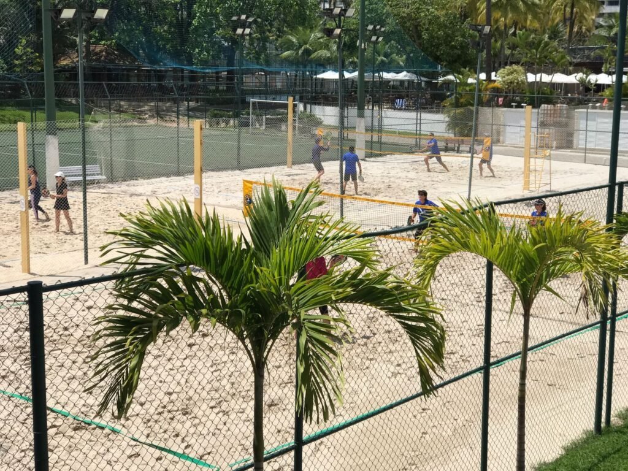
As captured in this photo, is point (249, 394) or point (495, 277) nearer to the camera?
point (249, 394)

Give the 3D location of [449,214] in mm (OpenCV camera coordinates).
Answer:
(995, -151, 6184)

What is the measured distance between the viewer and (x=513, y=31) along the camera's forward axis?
222ft

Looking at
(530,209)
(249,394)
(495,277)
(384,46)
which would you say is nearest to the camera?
(249,394)

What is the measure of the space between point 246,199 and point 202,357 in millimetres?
7967

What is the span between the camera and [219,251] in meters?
4.31

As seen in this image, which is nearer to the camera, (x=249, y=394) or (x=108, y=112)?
(x=249, y=394)

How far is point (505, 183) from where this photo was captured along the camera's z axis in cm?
2522

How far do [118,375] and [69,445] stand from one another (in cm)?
336

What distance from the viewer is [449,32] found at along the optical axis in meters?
50.4

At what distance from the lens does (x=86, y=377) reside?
27.6ft

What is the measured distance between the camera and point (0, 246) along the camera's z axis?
15648 millimetres

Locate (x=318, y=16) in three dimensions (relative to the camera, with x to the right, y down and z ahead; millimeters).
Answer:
(309, -14733, 56500)

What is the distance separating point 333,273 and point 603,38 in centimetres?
7020

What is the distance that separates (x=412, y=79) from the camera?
142 feet

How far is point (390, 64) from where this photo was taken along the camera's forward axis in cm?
5169

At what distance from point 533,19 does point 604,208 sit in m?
42.7

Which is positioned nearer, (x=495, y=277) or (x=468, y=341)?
(x=468, y=341)

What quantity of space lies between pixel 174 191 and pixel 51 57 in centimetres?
463

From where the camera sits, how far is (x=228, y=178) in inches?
998

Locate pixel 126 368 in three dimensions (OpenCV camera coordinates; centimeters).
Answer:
(-89, 63, 401)

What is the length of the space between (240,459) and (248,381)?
5.31 feet

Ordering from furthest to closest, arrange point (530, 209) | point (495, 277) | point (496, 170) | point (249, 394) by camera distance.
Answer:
1. point (496, 170)
2. point (530, 209)
3. point (495, 277)
4. point (249, 394)
